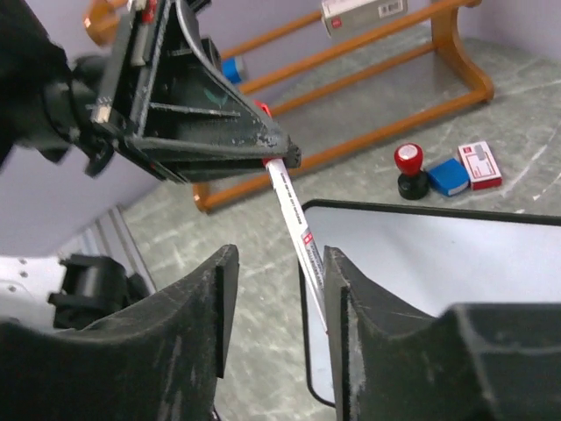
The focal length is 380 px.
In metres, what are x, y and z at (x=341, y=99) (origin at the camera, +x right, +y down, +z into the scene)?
(0.114, -0.206, 0.702)

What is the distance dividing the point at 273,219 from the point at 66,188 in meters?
0.388

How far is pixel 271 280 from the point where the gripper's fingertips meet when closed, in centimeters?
37.8

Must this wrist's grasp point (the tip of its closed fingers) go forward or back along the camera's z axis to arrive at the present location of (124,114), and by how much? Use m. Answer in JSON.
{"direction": "forward", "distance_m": 0.063}

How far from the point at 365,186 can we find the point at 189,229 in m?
0.295

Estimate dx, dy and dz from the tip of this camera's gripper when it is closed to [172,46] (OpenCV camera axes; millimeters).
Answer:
(-64, -114, 76)

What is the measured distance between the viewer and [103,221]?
733mm

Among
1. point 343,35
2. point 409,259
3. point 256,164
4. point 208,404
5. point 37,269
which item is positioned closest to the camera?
point 208,404

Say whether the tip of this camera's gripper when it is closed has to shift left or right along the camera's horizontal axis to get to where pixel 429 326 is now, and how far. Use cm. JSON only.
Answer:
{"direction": "right", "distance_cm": 1.6}

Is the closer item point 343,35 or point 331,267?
point 331,267

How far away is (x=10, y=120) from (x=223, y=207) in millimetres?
398

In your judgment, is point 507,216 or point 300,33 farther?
point 300,33

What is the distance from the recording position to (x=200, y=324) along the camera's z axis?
0.355 ft

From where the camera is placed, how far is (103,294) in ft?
1.441

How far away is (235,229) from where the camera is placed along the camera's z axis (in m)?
0.600

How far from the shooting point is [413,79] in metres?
0.662

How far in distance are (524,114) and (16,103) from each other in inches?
23.62

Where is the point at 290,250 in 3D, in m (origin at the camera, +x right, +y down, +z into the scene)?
(0.015, 0.056, 0.538)

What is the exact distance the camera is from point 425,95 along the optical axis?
0.627m

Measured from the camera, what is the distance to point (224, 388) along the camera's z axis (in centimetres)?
45.2

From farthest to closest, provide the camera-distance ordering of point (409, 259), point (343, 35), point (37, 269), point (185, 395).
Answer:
point (343, 35)
point (37, 269)
point (409, 259)
point (185, 395)

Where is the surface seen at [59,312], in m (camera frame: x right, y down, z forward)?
(-0.235, 0.109, 0.412)

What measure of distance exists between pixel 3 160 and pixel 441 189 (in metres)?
0.463

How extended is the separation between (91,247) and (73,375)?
71.9cm

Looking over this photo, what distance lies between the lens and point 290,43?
597mm

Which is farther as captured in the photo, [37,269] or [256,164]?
[37,269]

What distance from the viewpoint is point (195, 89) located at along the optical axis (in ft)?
0.733
